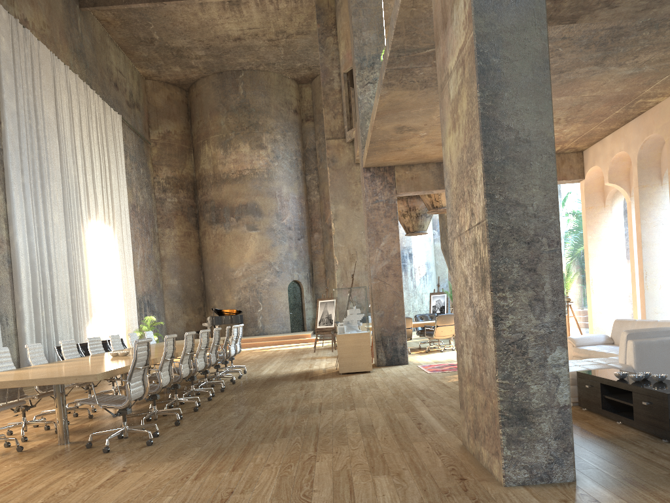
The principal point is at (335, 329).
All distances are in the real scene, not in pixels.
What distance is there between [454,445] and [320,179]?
22.8m

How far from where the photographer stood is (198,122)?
2515 cm

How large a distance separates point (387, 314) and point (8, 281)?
8534 mm

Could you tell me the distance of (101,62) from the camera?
19.5 metres

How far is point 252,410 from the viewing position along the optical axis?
281 inches

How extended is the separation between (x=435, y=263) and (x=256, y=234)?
8.29 metres

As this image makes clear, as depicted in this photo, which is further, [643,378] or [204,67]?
[204,67]

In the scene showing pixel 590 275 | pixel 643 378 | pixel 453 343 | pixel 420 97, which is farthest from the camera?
pixel 453 343

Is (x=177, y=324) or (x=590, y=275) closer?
(x=590, y=275)

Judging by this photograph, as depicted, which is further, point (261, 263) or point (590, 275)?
point (261, 263)

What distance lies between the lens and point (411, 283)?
977 inches

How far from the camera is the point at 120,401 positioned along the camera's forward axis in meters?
5.57

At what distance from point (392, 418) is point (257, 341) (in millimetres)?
16880

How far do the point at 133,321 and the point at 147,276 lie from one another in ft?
9.84

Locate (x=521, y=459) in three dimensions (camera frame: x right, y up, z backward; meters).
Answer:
(1.14, -0.79, -3.51)

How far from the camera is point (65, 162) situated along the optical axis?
621 inches

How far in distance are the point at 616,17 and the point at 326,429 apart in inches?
167

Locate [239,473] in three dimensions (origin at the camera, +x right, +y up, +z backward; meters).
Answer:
(-0.71, -1.07, -4.27)

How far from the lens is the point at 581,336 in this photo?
8455 millimetres

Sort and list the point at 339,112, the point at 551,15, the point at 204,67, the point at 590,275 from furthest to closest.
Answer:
1. the point at 204,67
2. the point at 339,112
3. the point at 590,275
4. the point at 551,15

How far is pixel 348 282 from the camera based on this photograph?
712 inches

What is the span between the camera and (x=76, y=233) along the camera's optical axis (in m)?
16.2

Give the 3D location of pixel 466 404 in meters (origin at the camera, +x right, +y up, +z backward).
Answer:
(1.00, -0.57, -4.37)
